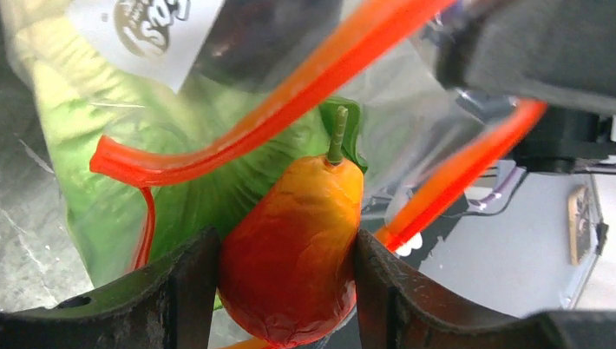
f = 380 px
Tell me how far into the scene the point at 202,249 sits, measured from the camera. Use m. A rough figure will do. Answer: Around 0.12 meters.
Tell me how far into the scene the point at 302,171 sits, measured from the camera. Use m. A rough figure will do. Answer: Around 0.13 meters.
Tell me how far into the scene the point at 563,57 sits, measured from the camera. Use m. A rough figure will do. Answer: Around 0.07 meters.
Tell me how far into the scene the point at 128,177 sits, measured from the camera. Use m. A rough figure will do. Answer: Around 0.11 meters.
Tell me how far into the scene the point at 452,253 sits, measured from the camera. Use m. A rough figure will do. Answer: Around 0.47 meters.
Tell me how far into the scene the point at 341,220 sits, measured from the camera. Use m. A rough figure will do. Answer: Around 0.13 meters.
